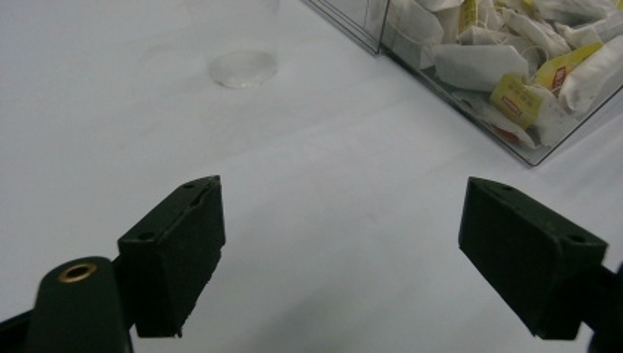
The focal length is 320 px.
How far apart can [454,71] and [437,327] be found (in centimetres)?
15.1

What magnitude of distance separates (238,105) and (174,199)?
141 mm

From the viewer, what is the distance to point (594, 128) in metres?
0.20

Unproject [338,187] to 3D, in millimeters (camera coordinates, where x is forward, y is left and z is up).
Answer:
(174, -15, -6)

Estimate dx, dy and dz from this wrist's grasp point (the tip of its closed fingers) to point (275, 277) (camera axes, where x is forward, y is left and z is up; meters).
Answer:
(0.030, 0.026, -0.038)

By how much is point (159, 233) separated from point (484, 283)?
141mm

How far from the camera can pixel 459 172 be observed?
183mm

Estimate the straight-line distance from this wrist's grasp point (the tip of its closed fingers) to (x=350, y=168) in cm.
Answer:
7.1

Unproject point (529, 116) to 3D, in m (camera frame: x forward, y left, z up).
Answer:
(0.174, -0.119, 0.033)

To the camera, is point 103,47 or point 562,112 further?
point 103,47

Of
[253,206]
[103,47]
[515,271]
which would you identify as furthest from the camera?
[103,47]

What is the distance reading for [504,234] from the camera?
77 millimetres

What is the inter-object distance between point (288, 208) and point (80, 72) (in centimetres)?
18.4

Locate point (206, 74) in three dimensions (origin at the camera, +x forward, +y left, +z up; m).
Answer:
(0.227, 0.075, 0.073)

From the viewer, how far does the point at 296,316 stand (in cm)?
13.3

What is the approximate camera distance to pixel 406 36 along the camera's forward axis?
0.727 ft

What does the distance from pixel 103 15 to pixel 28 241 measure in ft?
0.69

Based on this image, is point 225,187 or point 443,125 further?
point 443,125

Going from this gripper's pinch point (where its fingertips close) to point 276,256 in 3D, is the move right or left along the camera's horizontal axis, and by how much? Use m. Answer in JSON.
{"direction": "left", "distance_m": 0.026}

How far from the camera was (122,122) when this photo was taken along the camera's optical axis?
195 mm

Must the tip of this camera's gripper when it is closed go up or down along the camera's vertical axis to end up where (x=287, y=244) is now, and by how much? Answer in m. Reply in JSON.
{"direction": "down", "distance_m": 0.025}

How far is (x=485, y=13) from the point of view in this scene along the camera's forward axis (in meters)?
0.18

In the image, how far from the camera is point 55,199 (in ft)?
0.53

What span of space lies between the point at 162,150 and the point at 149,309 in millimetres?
136

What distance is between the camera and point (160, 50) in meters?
0.24

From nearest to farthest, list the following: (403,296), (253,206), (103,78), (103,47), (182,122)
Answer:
(403,296)
(253,206)
(182,122)
(103,78)
(103,47)
